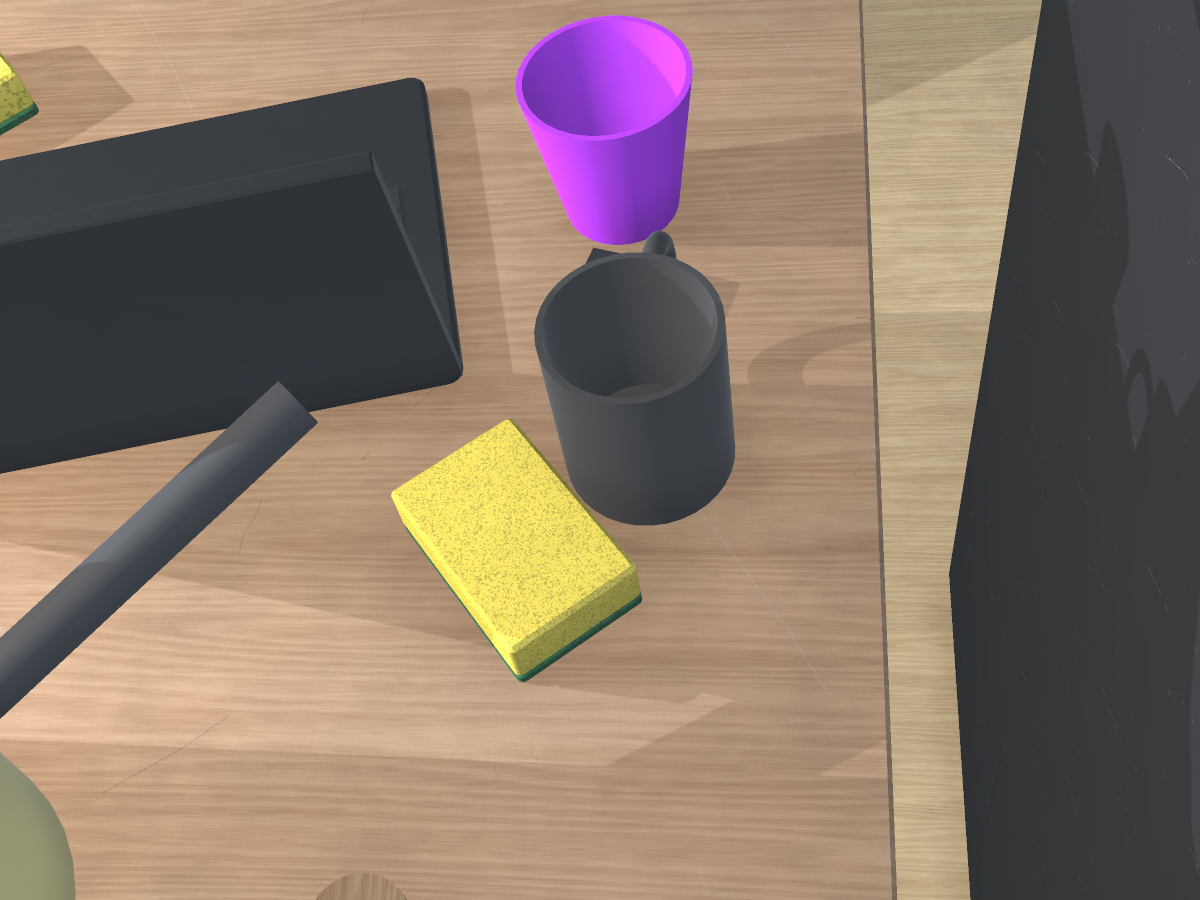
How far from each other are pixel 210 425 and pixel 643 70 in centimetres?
26.9

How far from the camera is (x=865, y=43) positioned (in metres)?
2.062

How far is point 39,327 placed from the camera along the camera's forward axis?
1.888ft

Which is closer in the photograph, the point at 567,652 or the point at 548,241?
the point at 567,652

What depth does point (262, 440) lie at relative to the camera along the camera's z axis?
1.784 feet

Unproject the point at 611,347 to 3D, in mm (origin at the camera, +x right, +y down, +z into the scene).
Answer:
(5, -45, 652)

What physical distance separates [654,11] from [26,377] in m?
0.405

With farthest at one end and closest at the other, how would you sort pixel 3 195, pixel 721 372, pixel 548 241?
pixel 3 195, pixel 548 241, pixel 721 372

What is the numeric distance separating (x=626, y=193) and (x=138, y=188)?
27.1 cm

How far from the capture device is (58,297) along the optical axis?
0.557 m

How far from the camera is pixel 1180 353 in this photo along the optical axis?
1.992 ft

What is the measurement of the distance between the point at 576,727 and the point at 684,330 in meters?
0.175

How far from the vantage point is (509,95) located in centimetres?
80.1

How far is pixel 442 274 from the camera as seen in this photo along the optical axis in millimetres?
720

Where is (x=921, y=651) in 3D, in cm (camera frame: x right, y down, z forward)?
(33.9, 21.3, 155.1)

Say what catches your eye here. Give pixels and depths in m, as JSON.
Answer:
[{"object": "mug", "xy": [638, 352], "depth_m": 0.659}, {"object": "laptop", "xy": [222, 273], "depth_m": 0.562}]

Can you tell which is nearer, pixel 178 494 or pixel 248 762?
pixel 178 494

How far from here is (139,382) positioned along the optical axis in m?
0.636
